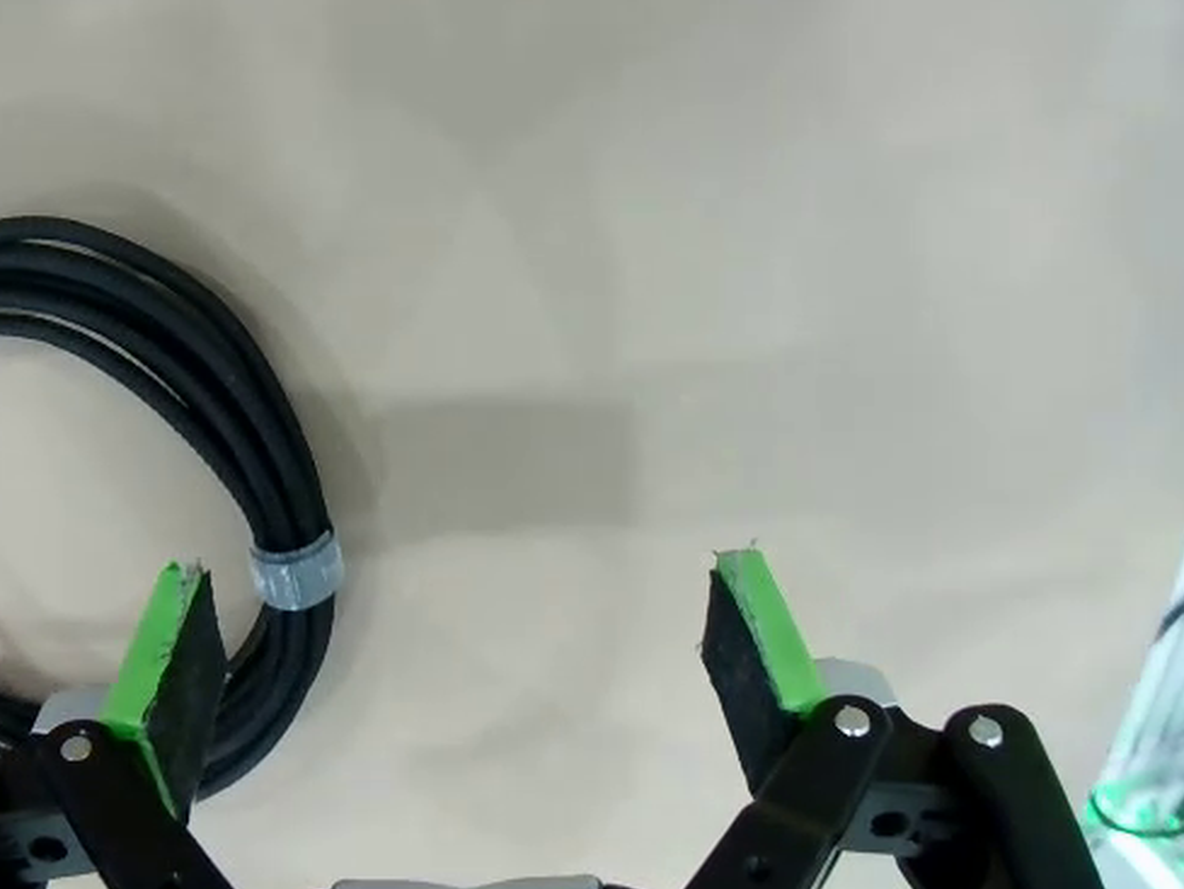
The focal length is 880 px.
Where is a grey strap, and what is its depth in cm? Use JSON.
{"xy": [291, 582], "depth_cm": 16.1}
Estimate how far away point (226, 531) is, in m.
0.173
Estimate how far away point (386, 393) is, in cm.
16.6
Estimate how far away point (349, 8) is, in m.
0.146
